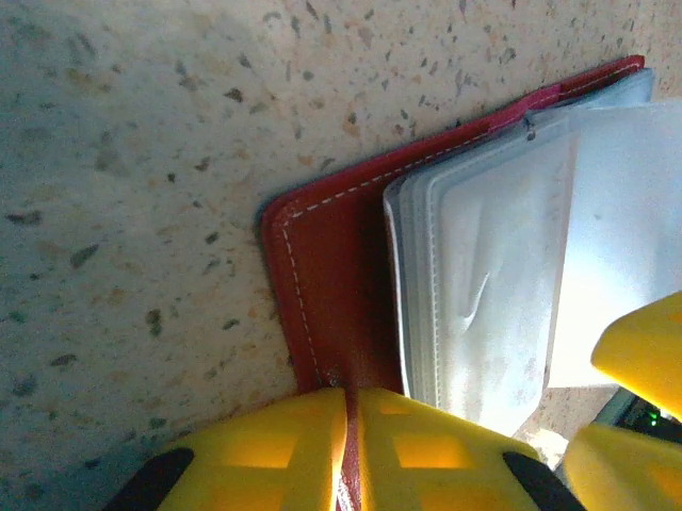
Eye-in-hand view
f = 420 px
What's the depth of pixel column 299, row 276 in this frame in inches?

around 2.9 in

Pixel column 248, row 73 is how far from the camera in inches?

around 2.4 in

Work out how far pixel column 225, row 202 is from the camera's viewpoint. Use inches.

around 2.5 in

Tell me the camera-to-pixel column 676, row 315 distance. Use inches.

around 3.2 in

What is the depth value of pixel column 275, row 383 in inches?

around 3.2 in

